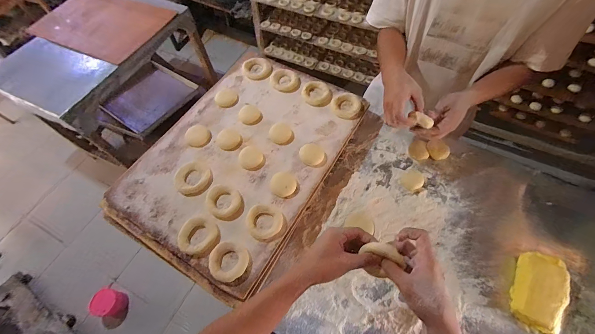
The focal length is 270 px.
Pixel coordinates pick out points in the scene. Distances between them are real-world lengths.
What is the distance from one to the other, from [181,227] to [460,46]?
82.1 cm

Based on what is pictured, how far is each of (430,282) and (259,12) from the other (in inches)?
74.97

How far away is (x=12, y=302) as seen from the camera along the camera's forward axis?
1465 millimetres

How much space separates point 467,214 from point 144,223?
74.6 cm

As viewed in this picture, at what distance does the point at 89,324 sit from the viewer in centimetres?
138.2

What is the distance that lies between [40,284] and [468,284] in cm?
207.3

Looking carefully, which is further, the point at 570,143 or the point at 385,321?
the point at 570,143

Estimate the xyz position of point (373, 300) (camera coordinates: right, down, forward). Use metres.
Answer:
(0.157, 0.277, 0.559)

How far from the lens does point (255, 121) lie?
729mm

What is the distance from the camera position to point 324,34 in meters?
1.751

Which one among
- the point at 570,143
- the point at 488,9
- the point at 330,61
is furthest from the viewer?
the point at 330,61

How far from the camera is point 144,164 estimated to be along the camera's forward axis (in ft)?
2.193

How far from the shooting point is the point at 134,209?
24.37 inches

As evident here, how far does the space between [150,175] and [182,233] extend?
0.188 metres

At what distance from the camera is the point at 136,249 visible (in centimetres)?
158.4

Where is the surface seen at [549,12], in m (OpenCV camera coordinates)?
(0.559, -0.342, 0.598)

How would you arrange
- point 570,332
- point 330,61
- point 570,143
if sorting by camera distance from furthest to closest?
point 330,61, point 570,143, point 570,332

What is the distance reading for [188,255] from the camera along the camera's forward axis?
55.8 cm

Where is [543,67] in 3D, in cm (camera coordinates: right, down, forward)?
(61.2, -24.9, 67.0)

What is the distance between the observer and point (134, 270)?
153.5 cm

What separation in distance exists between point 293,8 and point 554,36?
1.287m

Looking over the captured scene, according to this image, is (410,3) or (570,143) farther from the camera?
(570,143)

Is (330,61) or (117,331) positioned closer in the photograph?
(117,331)
